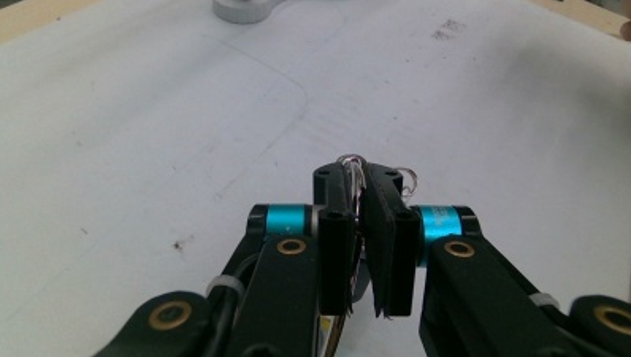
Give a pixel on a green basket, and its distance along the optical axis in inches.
I don't see any green basket in this image.
How far back from the lens is the white mat at (143,105)? Roughly is fine. Tell me briefly.
Maybe 11 inches.
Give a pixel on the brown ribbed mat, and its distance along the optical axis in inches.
I'd need a view that shows the brown ribbed mat, and this one doesn't.
